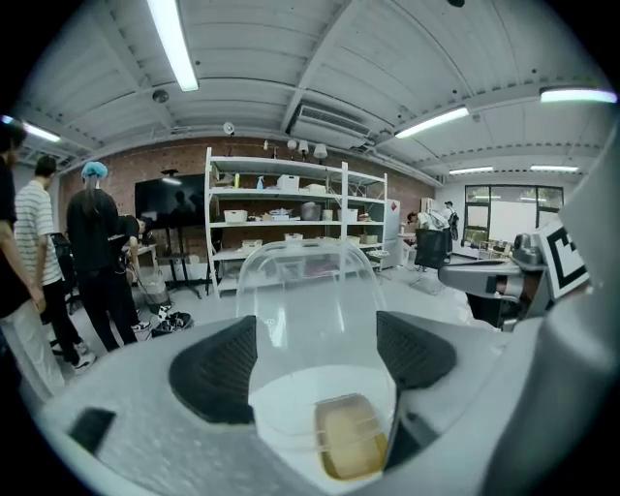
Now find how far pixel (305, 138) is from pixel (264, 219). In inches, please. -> The distance is about 64.8 in.
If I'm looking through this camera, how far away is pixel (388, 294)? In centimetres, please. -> It's 198.9 cm away.
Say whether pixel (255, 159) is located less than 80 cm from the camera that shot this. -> No
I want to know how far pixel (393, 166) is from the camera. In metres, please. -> Its depth is about 3.041 m.
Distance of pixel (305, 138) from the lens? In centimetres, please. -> 223.7 cm.
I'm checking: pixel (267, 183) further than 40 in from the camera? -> Yes
